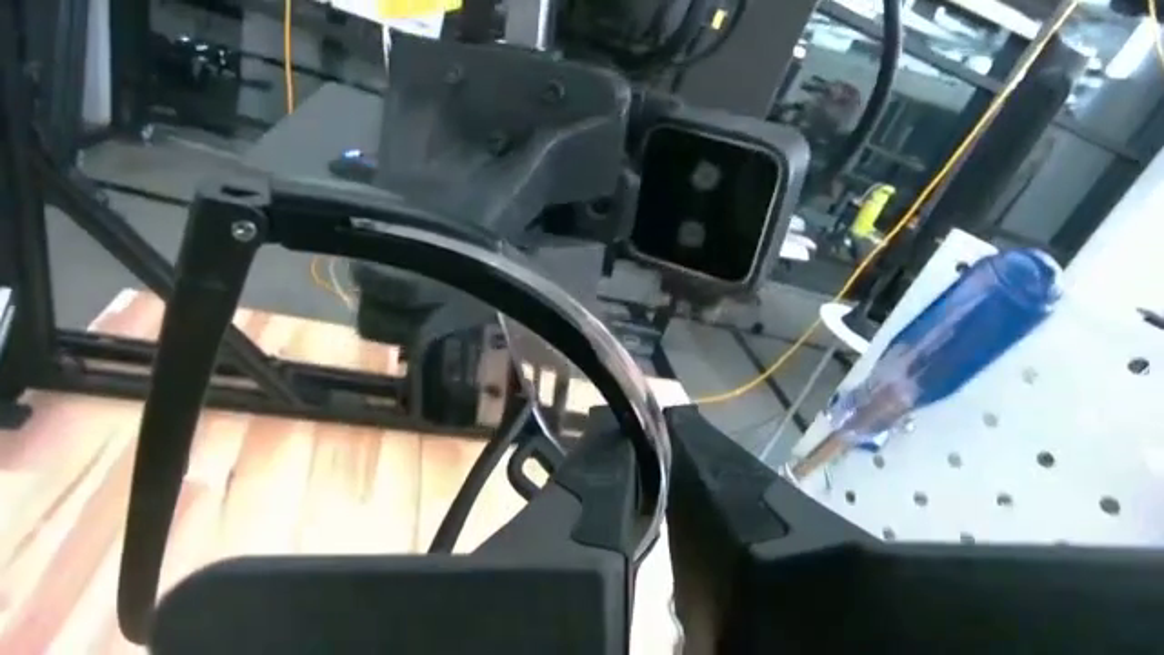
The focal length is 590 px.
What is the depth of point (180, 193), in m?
2.50
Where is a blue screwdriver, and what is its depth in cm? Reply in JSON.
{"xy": [946, 346], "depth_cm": 21.0}
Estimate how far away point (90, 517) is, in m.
0.47
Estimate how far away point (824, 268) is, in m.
2.45
